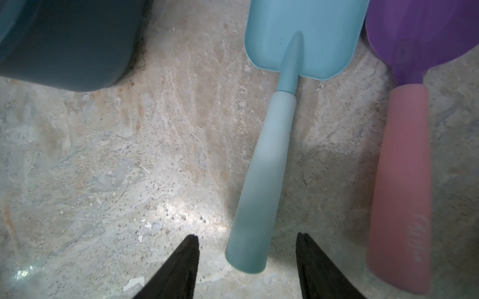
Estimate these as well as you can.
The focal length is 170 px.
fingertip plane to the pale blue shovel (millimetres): 70
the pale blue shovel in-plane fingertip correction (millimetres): 38 to the right; 100 up
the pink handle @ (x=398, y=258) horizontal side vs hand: right
